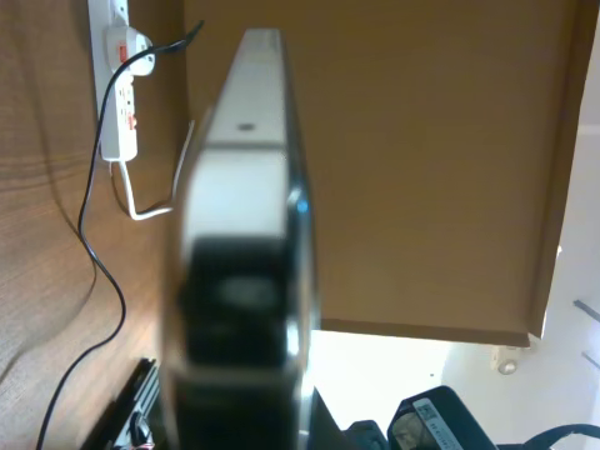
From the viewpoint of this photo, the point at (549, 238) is 84 centimeters away.
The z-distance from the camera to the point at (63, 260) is 40 centimeters.
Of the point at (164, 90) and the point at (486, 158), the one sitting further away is the point at (486, 158).
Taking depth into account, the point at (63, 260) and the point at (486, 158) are 75 centimeters apart.
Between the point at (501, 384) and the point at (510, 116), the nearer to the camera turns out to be the point at (510, 116).
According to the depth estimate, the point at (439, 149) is 82 centimeters from the camera.
